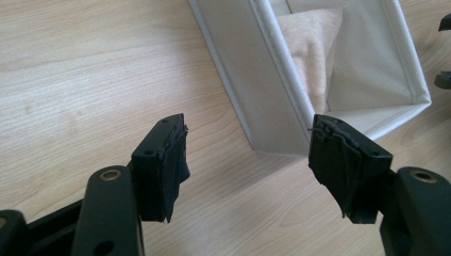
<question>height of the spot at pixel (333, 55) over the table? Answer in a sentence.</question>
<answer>Its height is 44 mm.</answer>
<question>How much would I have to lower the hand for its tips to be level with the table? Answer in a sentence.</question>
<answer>The tips are 108 mm up.</answer>
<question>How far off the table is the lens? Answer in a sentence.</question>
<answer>It's 209 mm up.</answer>
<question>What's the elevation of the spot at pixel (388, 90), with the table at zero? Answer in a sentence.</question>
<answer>Its height is 81 mm.</answer>
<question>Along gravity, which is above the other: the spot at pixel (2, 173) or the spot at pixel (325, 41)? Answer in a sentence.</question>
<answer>The spot at pixel (325, 41) is higher.</answer>
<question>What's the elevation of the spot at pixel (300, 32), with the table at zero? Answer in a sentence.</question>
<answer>It's 62 mm up.</answer>
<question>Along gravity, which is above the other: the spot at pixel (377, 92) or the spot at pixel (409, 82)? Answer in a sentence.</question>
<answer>It's the spot at pixel (409, 82).</answer>
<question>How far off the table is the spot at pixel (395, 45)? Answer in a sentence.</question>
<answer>Its height is 95 mm.</answer>
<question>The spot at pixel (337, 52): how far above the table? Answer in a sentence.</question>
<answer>Its height is 48 mm.</answer>
